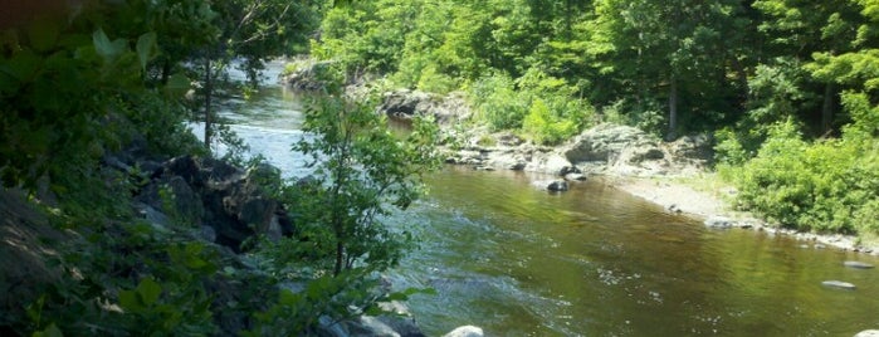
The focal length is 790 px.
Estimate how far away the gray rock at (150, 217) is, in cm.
799.2
